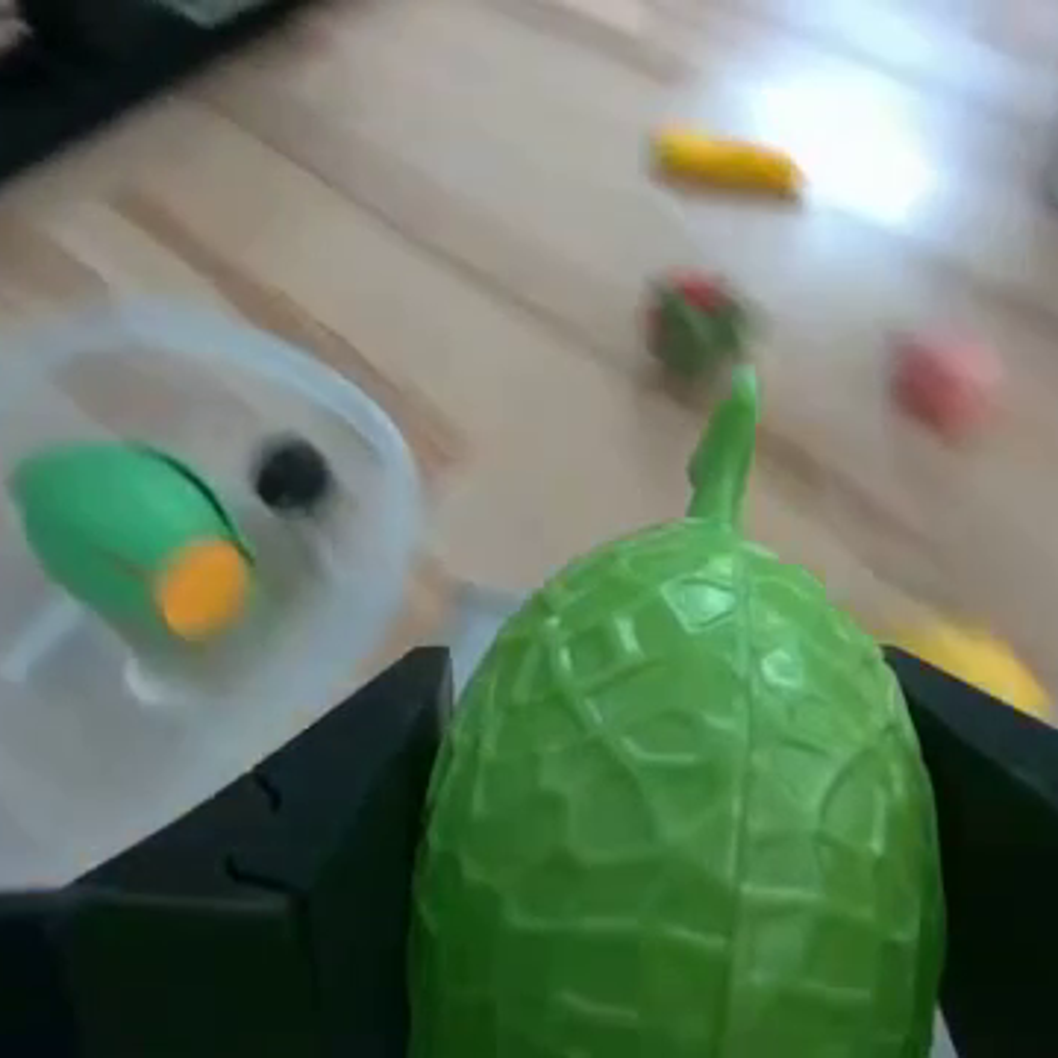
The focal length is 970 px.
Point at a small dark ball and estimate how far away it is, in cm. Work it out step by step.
Position in the image: (286, 468)
Edge pixels: (254, 476), (333, 476)
Size in pixels = 333 - 254 = 79 px
Physical size ≈ 2.5 cm
Depth = focal length * physical size / size in pixels = 970 * 2.5 / 79 = 30.7 cm
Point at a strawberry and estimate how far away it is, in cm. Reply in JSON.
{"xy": [697, 324], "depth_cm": 32.2}
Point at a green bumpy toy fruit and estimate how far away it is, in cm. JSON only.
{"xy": [677, 794], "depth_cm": 6.6}
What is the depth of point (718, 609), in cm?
7.8
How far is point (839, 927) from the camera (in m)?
0.065
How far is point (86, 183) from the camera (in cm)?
44.6
